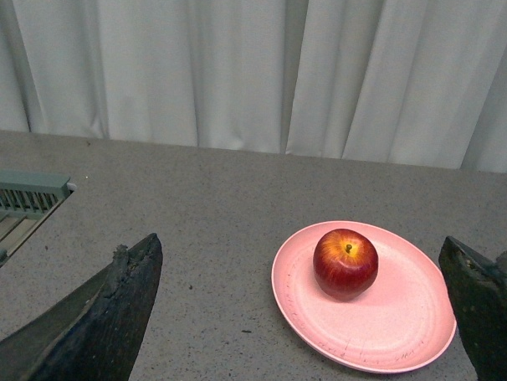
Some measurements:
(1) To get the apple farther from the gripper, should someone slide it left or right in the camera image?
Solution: right
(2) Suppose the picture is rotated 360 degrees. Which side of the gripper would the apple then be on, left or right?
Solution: right
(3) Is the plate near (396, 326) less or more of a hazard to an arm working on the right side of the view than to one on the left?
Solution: more
